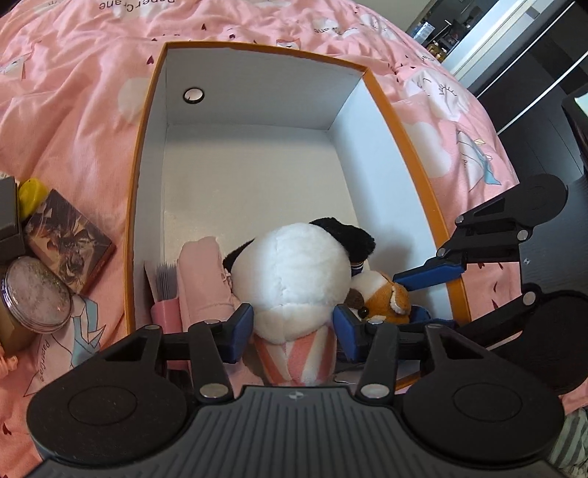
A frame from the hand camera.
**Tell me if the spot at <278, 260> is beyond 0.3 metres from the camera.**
no

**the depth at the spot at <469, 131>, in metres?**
The spot at <469, 131> sits about 0.438 metres away.

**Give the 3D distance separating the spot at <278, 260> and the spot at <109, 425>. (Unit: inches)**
Estimated: 4.6 inches.

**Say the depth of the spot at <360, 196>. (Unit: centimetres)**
The camera is 30.4 centimetres from the spot at <360, 196>.

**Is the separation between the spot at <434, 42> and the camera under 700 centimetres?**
yes

